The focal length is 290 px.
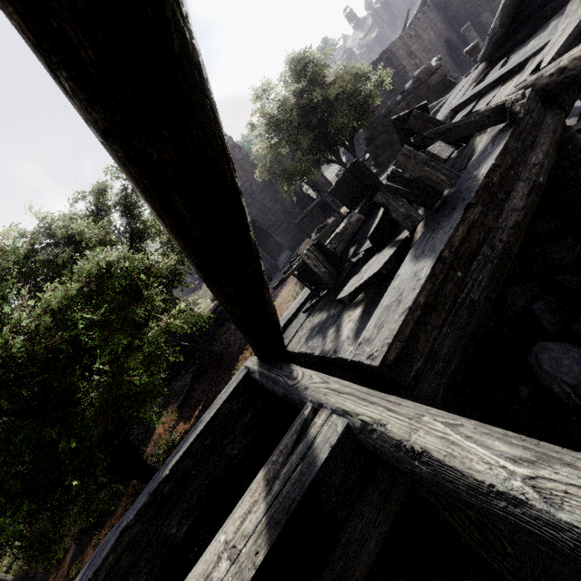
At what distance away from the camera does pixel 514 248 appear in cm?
302

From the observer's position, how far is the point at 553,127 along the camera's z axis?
3.74 metres

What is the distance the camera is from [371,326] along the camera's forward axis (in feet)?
8.58

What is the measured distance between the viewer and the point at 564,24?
4773 millimetres

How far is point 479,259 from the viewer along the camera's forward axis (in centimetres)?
283

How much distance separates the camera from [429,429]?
1.52 metres

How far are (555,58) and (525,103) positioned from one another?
1.81 meters

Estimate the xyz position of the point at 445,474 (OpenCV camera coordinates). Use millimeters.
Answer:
(728, 865, 1366)

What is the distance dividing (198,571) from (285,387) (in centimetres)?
151

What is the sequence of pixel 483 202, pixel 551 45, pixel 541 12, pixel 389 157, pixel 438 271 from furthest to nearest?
pixel 389 157
pixel 541 12
pixel 551 45
pixel 483 202
pixel 438 271

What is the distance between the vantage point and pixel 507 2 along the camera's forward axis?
6359 mm

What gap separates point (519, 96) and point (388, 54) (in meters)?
22.2

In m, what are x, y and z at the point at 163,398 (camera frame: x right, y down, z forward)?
(-6.09, 5.17, 13.97)

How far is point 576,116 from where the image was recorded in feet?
27.0

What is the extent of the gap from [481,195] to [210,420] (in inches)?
168

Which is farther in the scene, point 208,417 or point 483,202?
point 208,417

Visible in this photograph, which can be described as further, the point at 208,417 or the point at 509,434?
the point at 208,417

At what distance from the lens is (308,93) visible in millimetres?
13688

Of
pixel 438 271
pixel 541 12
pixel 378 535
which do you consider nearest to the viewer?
pixel 378 535

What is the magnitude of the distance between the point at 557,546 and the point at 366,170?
5220mm

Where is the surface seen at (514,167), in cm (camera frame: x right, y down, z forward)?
(251, -138, 325)

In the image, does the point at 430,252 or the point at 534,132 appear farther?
the point at 534,132

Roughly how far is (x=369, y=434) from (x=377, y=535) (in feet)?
2.54
